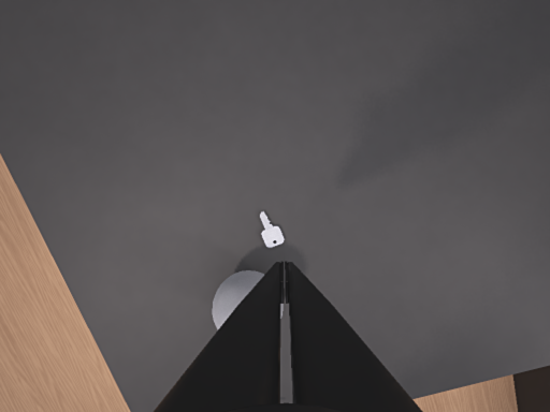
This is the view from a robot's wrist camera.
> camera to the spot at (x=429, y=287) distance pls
271 millimetres
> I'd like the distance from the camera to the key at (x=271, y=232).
255 millimetres
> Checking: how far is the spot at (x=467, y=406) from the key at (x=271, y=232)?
1826 millimetres
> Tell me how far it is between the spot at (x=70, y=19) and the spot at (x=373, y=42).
271 millimetres
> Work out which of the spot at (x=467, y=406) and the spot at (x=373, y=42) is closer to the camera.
The spot at (x=373, y=42)
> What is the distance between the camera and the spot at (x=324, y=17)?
221 millimetres
